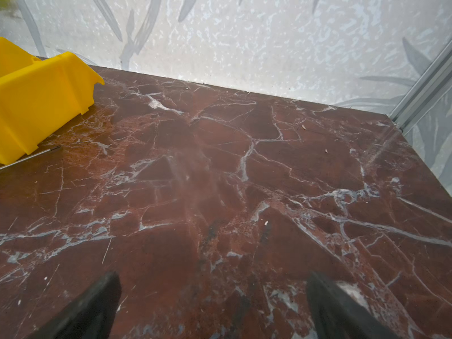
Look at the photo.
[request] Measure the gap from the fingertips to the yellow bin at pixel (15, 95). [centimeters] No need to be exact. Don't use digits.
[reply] twenty-seven centimetres
